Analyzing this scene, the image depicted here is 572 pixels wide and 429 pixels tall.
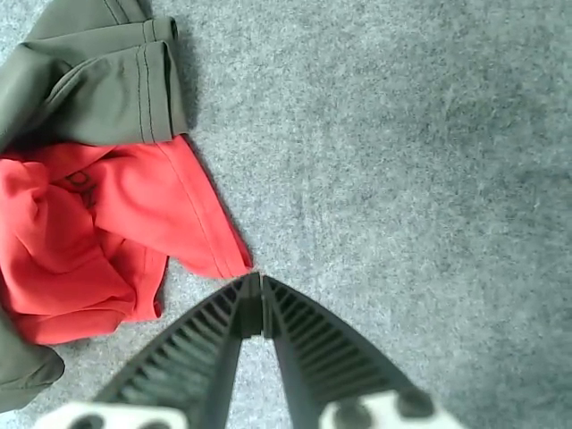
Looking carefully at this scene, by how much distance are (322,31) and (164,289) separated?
0.667 feet

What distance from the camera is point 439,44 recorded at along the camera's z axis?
0.242m

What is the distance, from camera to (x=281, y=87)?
262 millimetres

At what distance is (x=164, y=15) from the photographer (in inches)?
10.87

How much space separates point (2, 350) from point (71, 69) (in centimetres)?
17.4

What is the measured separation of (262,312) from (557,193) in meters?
0.205

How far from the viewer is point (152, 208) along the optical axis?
26.4 centimetres

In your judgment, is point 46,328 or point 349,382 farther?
point 46,328

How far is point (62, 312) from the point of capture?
24.4cm

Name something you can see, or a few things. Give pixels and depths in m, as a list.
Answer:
- olive shirt (89, 80): 0.256 m
- red shirt (98, 223): 0.266 m

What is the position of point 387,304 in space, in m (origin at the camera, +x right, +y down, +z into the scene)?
(0.065, 0.056, 0.257)

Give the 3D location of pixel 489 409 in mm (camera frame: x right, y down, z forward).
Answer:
(126, 119, 249)

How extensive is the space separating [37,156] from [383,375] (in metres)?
0.261

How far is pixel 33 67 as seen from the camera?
0.244 metres

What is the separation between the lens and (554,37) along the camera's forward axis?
22.9 centimetres

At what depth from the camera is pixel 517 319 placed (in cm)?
24.3
